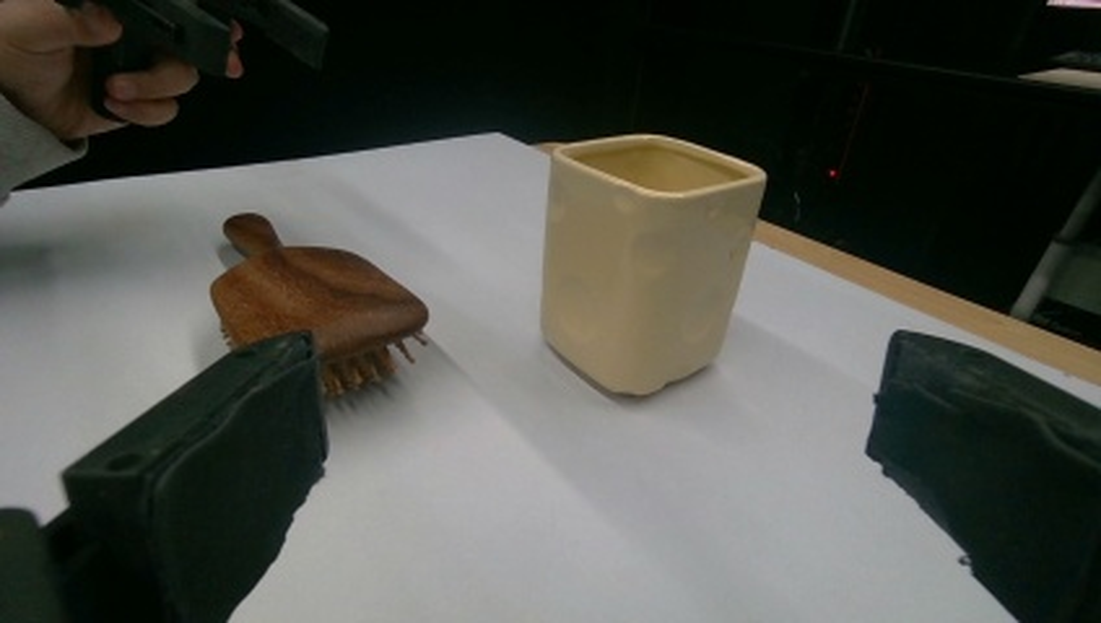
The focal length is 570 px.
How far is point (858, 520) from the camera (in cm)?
22.5
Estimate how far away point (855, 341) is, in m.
0.34
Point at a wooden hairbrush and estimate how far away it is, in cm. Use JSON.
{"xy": [299, 289], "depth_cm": 26.5}
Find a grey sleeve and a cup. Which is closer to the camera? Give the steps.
Grey sleeve: pixel (32, 149), depth ≈ 31.6 cm
Cup: pixel (653, 198), depth ≈ 22.2 cm
Depths: 22.2 < 31.6
Answer: cup
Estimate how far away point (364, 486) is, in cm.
22.9
